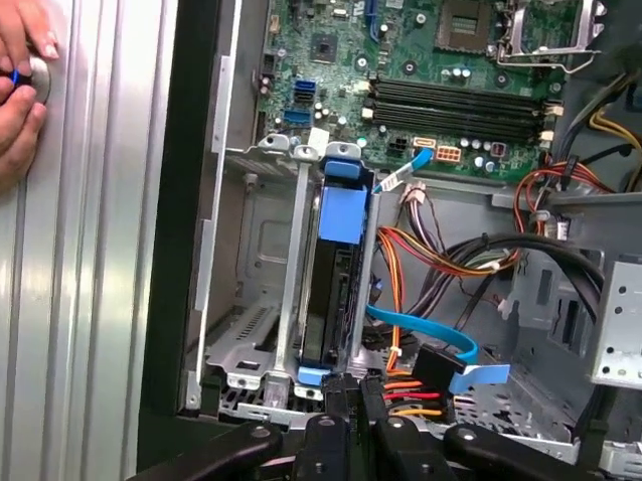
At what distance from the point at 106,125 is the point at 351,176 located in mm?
277

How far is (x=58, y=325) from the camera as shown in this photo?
372 millimetres

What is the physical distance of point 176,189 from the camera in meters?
0.182

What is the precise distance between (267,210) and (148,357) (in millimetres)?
187

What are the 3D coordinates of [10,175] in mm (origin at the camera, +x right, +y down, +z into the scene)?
(-267, -56, 339)

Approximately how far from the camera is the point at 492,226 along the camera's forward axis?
344mm

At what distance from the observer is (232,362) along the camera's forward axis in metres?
0.215

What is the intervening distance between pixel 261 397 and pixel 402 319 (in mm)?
95

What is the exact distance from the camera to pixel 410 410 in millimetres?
168

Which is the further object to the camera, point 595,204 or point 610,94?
point 610,94

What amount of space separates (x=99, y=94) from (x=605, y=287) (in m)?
0.406

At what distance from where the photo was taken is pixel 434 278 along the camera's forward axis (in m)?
0.294

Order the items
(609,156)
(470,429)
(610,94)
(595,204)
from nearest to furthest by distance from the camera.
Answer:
(470,429) < (595,204) < (610,94) < (609,156)

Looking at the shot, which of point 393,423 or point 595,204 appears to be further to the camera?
point 595,204

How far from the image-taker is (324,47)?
0.324 metres

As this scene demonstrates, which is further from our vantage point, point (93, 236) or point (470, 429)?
point (93, 236)

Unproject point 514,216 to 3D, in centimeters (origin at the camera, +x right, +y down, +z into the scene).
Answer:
(15.6, -1.9, 32.0)

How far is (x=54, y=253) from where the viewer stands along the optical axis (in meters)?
0.368

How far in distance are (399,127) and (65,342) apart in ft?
1.193

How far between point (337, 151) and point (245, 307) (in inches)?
8.13

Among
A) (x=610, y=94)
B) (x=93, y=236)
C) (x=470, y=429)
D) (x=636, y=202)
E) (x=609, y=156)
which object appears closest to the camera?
(x=470, y=429)

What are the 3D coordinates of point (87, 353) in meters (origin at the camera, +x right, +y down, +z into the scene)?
(-0.222, 0.108, 0.373)

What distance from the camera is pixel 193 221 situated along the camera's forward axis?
0.183 meters
